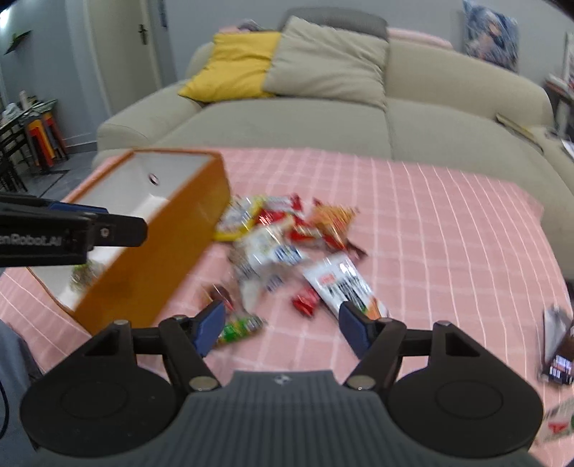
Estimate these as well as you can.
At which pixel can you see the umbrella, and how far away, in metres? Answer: No umbrella in this image
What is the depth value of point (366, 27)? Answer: 0.84 m
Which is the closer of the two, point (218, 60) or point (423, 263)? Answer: Point (423, 263)
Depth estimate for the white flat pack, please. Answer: 0.31 m
